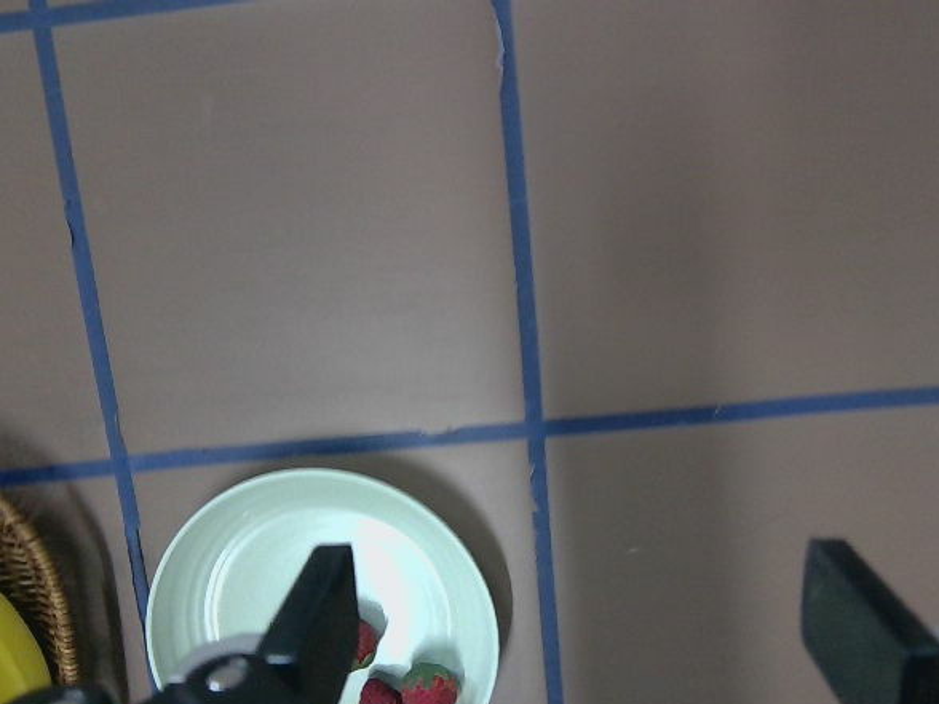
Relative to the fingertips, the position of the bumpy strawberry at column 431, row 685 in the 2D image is lower.
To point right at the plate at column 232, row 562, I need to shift 18 centimetres left and 12 centimetres down.
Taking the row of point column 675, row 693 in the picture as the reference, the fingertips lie above it.
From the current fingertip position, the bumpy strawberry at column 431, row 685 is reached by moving 7 centimetres left, 18 centimetres down and 22 centimetres forward.
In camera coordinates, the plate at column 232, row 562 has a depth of 42 centimetres.
